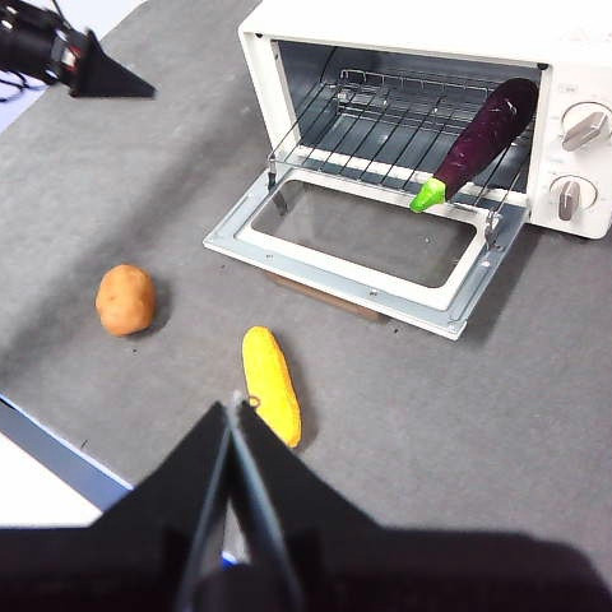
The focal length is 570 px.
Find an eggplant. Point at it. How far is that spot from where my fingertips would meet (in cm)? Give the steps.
Where the fingertips would meet: pixel (232, 415), depth ≈ 13.4 cm
Eggplant: pixel (482, 137), depth ≈ 51.1 cm
Forward = object depth - fingertip depth = 51.1 - 13.4 = 37.7 cm
Right of the fingertips ≈ 22.0 cm
Down from the fingertips ≈ -17.4 cm
Total distance = √(forward² + right² + down²) = √(37.7² + 22.0² + (-17.4)²) = 47.0 cm
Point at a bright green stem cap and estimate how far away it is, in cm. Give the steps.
Position in the image: (429, 196)
Opposite edges: (414, 212), (443, 184)
Span in the image = √((443 - 414)² + (212 - 184)²) = 40 px
Real span ≈ 3.6 cm
Depth = focal length × real span / span in the image = 570 × 3.6 / 40 = 51.3 cm
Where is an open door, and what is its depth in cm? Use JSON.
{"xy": [356, 247], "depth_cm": 63.1}
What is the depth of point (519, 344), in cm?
51.4
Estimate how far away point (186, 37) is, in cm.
99.5
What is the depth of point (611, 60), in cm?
39.8
